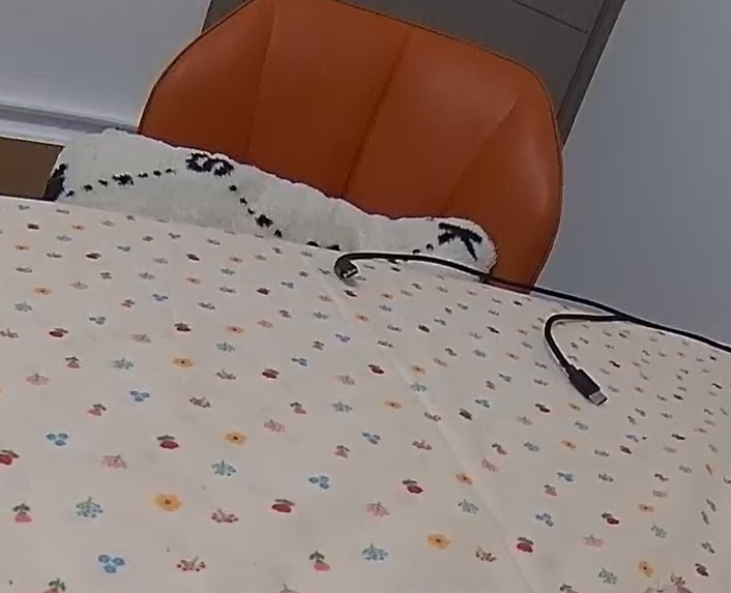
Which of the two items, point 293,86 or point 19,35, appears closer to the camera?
point 293,86

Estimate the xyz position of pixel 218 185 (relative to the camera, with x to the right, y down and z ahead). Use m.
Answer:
(-0.146, -0.115, 0.767)

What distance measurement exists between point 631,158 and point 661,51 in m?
0.26

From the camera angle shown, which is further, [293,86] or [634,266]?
[634,266]

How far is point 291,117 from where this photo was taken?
2.882ft

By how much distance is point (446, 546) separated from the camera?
24.3 centimetres

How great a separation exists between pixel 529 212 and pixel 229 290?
507 millimetres

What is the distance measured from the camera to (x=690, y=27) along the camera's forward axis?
1.46m

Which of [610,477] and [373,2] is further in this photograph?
[373,2]

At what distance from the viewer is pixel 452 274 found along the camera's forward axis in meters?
0.52

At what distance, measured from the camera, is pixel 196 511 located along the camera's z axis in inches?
8.66

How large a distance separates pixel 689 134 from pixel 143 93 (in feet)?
3.59

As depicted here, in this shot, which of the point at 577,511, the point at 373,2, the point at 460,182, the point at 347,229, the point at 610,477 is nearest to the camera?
the point at 577,511

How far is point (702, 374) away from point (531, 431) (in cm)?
23.9

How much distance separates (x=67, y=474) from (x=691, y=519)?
26.1 cm

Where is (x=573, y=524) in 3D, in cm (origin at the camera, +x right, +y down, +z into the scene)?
(8.0, 8.6, 28.0)

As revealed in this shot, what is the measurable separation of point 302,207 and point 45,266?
0.47m

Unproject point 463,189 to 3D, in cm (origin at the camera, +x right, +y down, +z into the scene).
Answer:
(10.8, -12.2, 86.6)

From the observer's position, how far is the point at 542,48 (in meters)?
1.71

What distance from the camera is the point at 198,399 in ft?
0.91

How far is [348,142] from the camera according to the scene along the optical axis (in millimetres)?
899

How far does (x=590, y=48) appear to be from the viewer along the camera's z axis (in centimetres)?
173.3

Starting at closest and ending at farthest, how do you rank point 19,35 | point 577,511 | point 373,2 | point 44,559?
1. point 44,559
2. point 577,511
3. point 19,35
4. point 373,2
